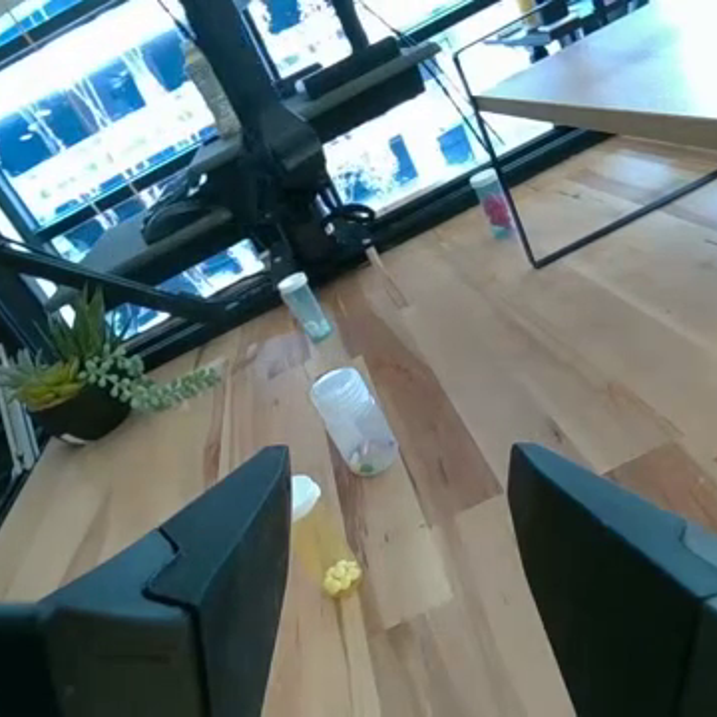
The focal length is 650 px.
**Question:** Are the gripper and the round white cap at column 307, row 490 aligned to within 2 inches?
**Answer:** Nope

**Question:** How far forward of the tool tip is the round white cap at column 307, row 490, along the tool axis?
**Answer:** Approximately 6.4 inches

